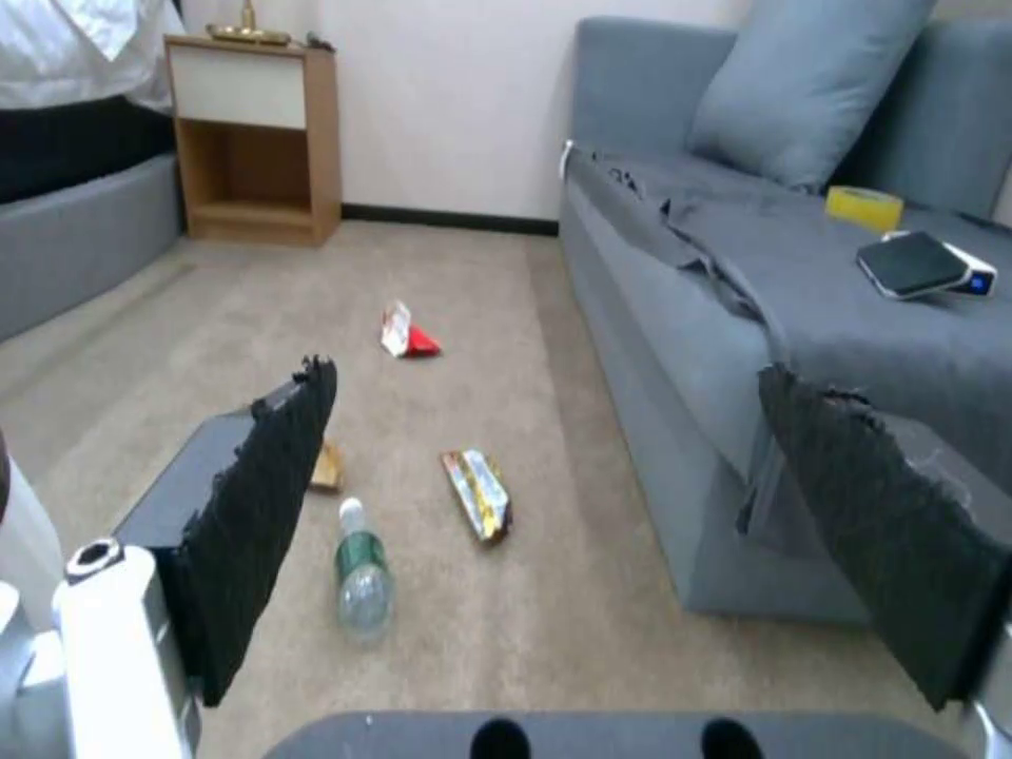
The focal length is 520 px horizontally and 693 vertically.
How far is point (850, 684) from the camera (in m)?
0.588
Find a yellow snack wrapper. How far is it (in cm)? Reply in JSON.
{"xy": [478, 494], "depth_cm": 75.8}
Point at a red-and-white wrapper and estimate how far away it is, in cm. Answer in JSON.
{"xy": [406, 333], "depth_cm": 111.1}
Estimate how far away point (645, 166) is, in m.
1.206
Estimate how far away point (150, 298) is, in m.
1.238
